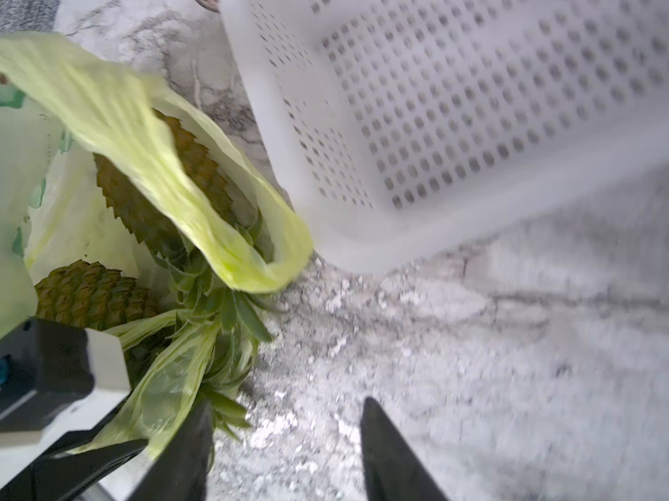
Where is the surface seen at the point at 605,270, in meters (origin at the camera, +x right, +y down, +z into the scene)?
(0.165, 0.011, 0.224)

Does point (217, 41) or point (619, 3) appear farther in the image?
point (217, 41)

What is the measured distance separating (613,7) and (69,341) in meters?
0.371

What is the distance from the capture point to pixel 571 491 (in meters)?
0.216

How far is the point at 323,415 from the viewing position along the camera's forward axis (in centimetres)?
25.9

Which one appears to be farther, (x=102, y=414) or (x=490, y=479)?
(x=490, y=479)

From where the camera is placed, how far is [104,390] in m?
0.122

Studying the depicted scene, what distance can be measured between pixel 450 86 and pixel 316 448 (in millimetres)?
289

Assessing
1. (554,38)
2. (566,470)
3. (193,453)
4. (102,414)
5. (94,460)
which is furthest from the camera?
(554,38)

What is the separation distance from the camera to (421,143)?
26.1 cm

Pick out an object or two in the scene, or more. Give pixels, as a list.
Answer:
- free handle [159, 164]

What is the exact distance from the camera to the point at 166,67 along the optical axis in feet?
1.183

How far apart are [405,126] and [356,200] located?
85 mm

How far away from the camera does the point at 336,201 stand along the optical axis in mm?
192

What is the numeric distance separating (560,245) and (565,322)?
0.151 feet

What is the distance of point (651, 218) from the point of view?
0.722ft

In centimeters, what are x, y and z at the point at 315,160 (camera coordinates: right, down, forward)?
(-1.3, -5.4, 19.7)

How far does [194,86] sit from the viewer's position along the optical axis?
34.3 cm
